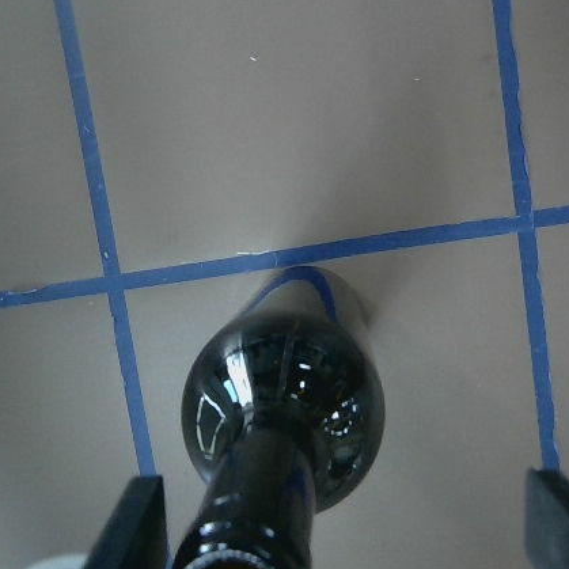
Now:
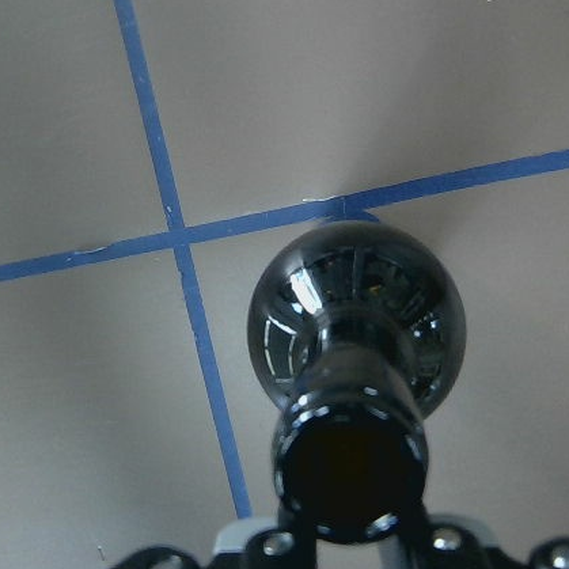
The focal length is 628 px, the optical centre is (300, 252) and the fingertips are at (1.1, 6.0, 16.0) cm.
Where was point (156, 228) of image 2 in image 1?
[92, 273]
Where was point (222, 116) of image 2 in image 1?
[163, 168]
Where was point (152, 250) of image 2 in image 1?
[87, 294]
